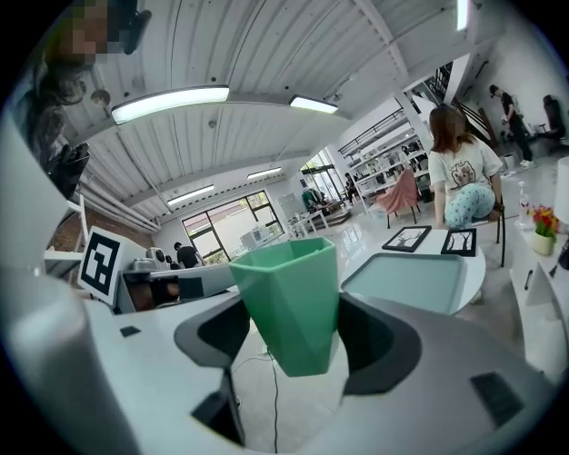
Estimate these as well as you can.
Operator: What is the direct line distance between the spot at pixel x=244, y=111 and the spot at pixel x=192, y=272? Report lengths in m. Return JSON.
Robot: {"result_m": 2.654}
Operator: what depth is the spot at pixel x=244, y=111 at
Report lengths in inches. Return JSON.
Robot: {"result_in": 71.3}
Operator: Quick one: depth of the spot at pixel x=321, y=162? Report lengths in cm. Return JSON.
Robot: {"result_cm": 523.5}
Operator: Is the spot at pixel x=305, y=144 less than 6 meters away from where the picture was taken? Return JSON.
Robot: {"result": true}
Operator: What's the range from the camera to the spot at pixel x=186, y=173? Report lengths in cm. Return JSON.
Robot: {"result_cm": 259.6}
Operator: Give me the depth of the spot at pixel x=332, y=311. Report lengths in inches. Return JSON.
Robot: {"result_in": 3.2}
